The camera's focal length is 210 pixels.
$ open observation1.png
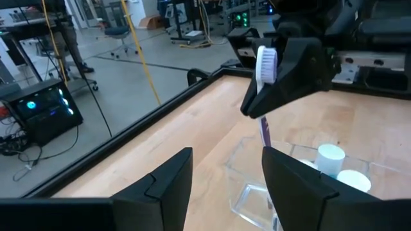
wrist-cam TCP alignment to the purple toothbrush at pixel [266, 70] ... right by 37 millimetres / up by 33 millimetres
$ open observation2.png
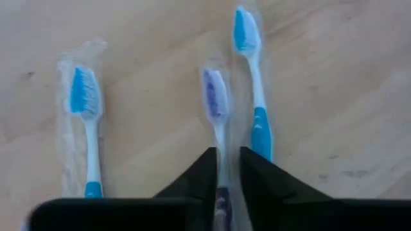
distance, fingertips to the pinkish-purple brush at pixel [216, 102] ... 32 millimetres
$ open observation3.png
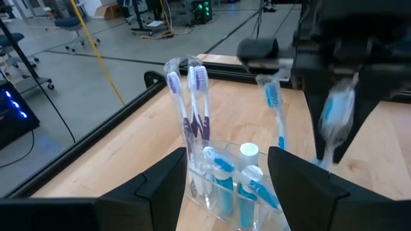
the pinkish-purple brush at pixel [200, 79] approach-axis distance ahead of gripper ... 158 millimetres
